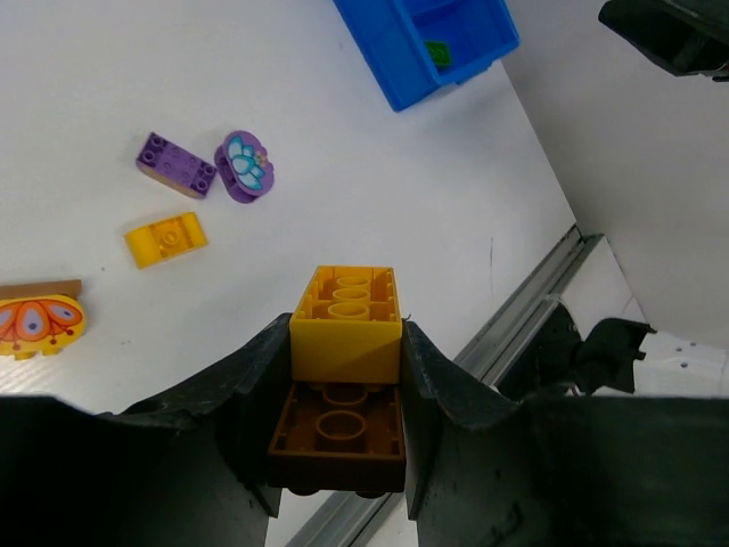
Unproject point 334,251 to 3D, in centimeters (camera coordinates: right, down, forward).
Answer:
(-3.3, -2.9, 48.9)

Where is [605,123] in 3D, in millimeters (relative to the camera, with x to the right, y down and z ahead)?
(372, -237, 684)

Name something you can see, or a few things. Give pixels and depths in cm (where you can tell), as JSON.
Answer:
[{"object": "brown brick", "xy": [336, 439], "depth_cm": 10.9}, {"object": "green brick", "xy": [437, 52]}, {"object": "small yellow brick", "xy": [168, 238], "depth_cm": 38.1}, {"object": "purple brick", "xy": [175, 165], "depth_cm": 38.8}]

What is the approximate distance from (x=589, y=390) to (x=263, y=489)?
557 mm

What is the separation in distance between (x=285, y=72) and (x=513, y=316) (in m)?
0.44

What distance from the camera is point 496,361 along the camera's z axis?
0.61m

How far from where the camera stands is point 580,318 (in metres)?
0.71

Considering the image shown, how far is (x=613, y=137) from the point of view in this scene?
0.69m

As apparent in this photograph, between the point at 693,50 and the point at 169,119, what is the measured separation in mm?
426

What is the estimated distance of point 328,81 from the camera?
514mm

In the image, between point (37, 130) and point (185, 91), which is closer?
point (37, 130)

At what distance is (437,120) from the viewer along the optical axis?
0.60 meters

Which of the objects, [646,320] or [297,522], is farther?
[646,320]

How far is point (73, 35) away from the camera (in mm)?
374

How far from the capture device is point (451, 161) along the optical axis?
610 millimetres

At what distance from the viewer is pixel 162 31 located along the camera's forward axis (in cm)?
41.6

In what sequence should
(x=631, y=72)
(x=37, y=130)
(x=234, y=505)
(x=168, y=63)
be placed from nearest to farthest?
1. (x=234, y=505)
2. (x=37, y=130)
3. (x=168, y=63)
4. (x=631, y=72)

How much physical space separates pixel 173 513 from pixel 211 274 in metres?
0.37
